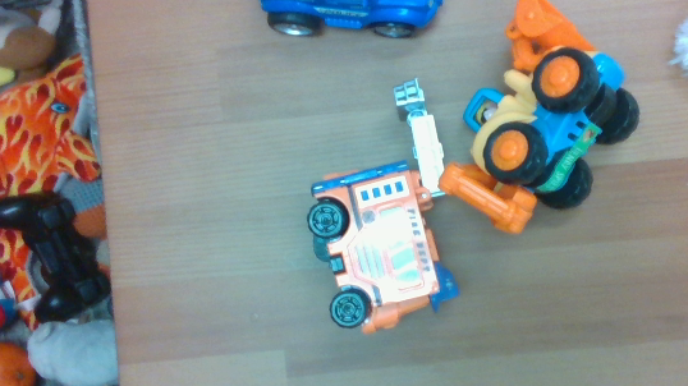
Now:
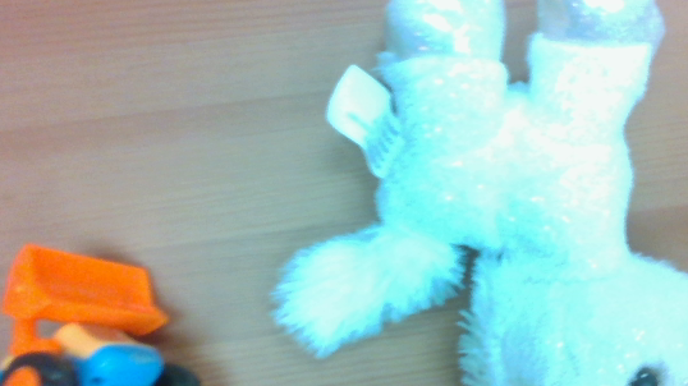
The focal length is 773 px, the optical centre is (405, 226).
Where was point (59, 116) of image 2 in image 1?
out of view
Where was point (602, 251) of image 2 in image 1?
out of view
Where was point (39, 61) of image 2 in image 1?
out of view
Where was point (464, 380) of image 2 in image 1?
out of view
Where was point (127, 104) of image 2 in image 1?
out of view
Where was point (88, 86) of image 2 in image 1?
out of view
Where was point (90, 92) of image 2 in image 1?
out of view
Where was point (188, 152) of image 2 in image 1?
out of view
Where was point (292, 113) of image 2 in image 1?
out of view
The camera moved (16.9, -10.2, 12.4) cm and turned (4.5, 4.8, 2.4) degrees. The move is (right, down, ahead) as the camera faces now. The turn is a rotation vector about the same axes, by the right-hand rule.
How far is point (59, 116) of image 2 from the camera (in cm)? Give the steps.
Match in image 1: out of view, so can't triangulate
Estimated depth ~ 35.3 cm
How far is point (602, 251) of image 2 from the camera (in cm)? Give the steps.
Match in image 1: out of view, so can't triangulate
Estimated depth ~ 29.3 cm
